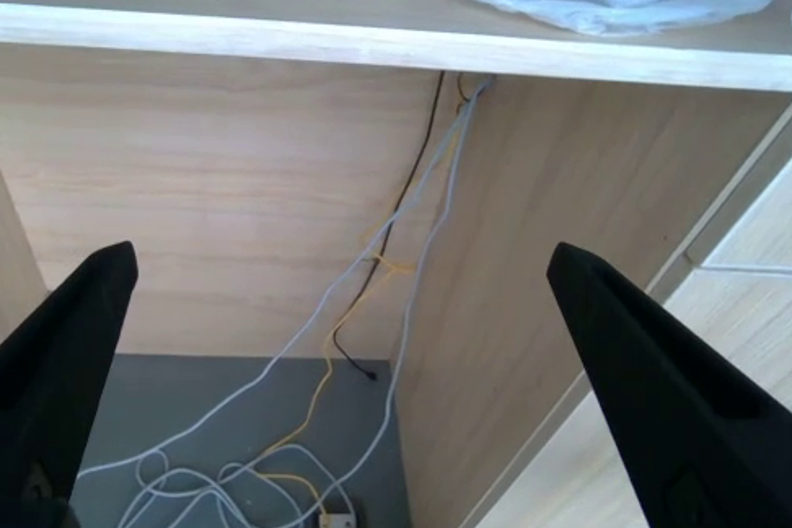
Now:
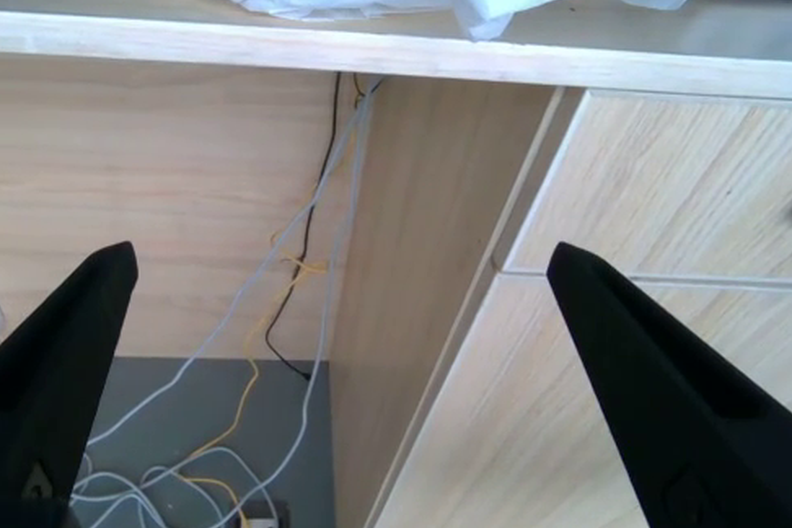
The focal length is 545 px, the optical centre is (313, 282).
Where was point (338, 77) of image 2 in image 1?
[440, 78]
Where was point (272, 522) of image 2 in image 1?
[350, 517]
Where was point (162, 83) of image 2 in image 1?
[267, 87]
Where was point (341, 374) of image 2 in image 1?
[412, 373]
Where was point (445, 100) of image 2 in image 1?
[600, 105]
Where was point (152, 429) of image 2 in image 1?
[224, 427]
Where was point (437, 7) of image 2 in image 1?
[717, 19]
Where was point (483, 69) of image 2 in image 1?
[773, 76]
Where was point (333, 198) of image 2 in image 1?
[419, 199]
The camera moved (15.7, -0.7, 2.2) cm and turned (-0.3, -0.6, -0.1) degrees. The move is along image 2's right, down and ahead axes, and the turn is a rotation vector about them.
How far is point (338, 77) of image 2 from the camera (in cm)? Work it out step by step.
Match in image 1: (440, 78)
Lens distortion: small
With the camera's turn undone = (440, 78) rotated by (0.3, 0.6, 0.1) degrees = (447, 74)
Disparity in x = 447 - 338 = 109 px
Pixels from centre = 447 - 313 = 134 px
Depth = (focal length × move right - pixels from centre × move ahead) / disparity = (545 × 15.7 - 134 × 2.2) / 109 = (8556.5 - 294.8) / 109 = 8261.7 / 109 = 75.8 cm
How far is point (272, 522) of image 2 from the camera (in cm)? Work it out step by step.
Match in image 1: (350, 517)
Lens distortion: small
With the camera's turn undone = (350, 517) rotated by (0.3, 0.6, 0.1) degrees = (355, 514)
Disparity in x = 355 - 272 = 83 px
Pixels from centre = 355 - 313 = 42 px
Depth = (focal length × move right - pixels from centre × move ahead) / disparity = (545 × 15.7 - 42 × 2.2) / 83 = (8556.5 - 92.4) / 83 = 8464.1 / 83 = 102.0 cm
